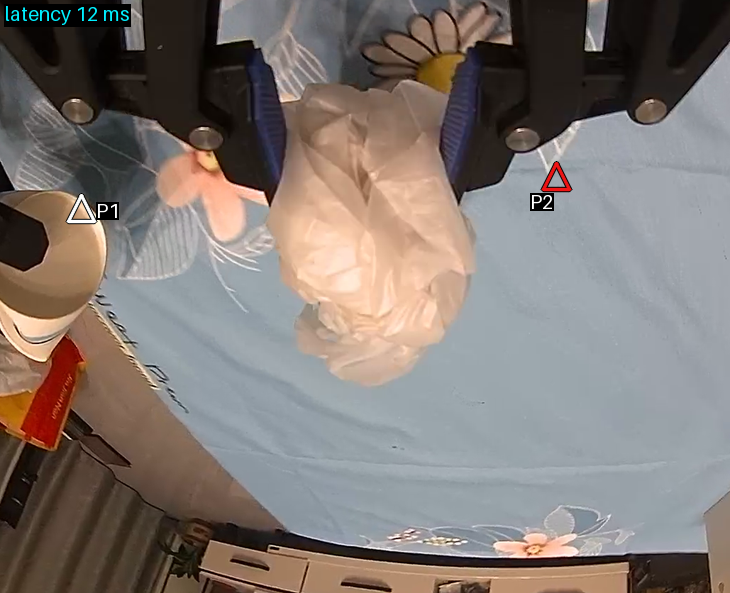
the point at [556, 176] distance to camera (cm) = 17.1
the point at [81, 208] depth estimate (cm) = 14.0
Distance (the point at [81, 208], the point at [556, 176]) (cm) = 19.5
